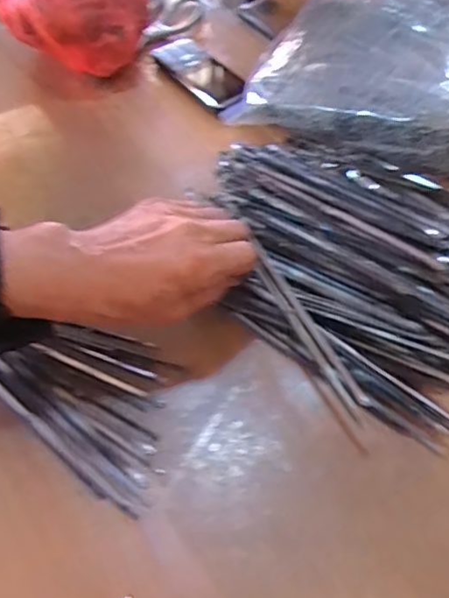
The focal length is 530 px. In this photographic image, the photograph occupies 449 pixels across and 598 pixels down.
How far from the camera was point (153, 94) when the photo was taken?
56.3 centimetres

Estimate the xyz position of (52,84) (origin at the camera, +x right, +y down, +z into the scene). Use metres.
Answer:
(-0.187, -0.233, 0.568)

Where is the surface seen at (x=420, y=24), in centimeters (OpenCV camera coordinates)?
(20.0, -28.1, 50.4)

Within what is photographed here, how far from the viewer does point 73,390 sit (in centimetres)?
37.9

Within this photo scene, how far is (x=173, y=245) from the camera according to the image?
0.321 meters

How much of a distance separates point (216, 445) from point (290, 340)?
0.293 feet

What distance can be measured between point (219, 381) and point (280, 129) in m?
0.260

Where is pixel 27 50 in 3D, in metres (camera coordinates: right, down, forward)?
(-0.215, -0.271, 0.570)

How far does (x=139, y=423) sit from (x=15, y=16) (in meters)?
0.454

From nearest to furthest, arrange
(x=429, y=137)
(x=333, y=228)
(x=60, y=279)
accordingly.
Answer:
(x=60, y=279) < (x=333, y=228) < (x=429, y=137)

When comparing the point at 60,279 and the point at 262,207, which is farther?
the point at 262,207

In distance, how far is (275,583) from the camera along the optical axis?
0.320 meters

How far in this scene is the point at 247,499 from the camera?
34.1 centimetres

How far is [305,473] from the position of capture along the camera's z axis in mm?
347

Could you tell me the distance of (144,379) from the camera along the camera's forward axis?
384 mm

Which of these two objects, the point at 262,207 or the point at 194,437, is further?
the point at 262,207

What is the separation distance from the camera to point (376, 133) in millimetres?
469

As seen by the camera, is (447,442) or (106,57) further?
(106,57)

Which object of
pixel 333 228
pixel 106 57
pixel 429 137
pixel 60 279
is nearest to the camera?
pixel 60 279

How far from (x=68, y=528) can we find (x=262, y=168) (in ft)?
0.918

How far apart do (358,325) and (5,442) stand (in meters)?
0.248

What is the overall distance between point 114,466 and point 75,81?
399mm

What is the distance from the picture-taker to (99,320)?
13.07 inches
